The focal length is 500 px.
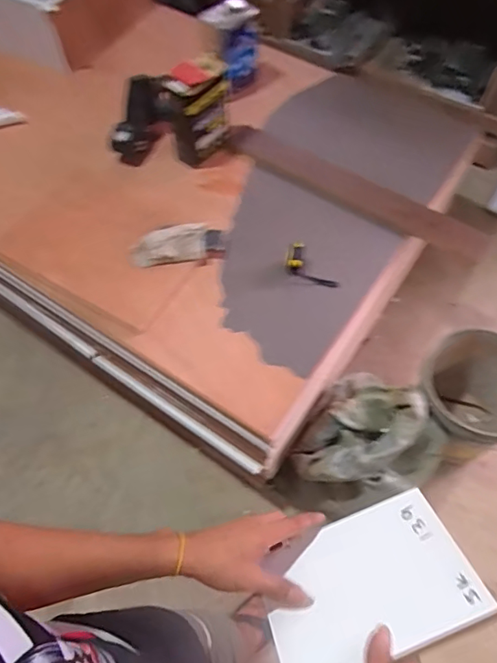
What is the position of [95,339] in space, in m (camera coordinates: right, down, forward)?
(-0.386, 0.020, 1.278)

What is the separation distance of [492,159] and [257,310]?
4.849 ft

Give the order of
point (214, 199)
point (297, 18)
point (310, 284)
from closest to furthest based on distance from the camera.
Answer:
point (310, 284) → point (214, 199) → point (297, 18)

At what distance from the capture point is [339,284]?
1.239m

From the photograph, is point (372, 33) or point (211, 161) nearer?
point (211, 161)

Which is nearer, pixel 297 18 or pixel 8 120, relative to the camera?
pixel 8 120

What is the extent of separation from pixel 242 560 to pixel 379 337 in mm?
1282

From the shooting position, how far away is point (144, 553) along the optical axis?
48.9cm

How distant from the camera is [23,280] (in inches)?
50.91

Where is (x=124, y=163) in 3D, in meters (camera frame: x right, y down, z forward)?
(-0.354, -0.480, 1.446)

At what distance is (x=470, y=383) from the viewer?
4.900 ft

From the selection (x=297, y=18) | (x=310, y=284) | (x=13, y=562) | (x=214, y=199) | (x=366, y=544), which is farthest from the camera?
(x=297, y=18)

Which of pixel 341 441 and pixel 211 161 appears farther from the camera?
pixel 211 161

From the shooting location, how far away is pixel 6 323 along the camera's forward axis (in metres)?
1.641

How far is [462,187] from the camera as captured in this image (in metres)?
2.139

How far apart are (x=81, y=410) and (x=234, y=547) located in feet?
3.734

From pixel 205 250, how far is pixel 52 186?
539 mm

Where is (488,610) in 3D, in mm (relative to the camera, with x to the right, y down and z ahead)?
(225, 261, 461)

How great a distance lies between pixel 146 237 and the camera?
1.267 meters

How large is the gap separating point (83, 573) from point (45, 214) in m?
1.257

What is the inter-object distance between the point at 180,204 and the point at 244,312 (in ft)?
1.228

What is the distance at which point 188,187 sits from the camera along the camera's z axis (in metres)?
1.399

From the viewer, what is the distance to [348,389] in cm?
134.9
